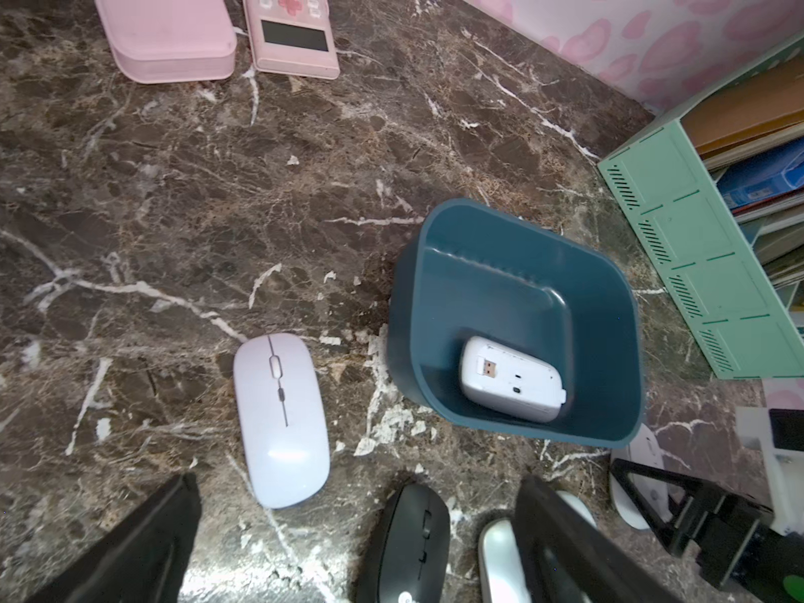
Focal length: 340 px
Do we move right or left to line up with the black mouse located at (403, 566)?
Aligning the TCP with the black mouse located at (403, 566) requires a shift to the right.
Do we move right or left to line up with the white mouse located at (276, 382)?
Aligning the TCP with the white mouse located at (276, 382) requires a shift to the left.
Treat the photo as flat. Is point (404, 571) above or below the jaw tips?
In the photo, point (404, 571) is below the jaw tips.
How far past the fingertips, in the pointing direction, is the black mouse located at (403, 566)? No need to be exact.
Along where the gripper points, the separation between its tips and the black mouse located at (403, 566) is 7 cm.
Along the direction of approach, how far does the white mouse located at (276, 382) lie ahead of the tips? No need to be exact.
The gripper's remaining advance to be level with the white mouse located at (276, 382) is 12 cm.
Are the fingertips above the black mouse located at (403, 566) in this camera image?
Yes.
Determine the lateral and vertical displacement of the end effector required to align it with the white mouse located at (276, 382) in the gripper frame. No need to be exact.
In the tool frame, pointing the fingers straight at the white mouse located at (276, 382) calls for a shift of 5 cm to the left and 6 cm down.
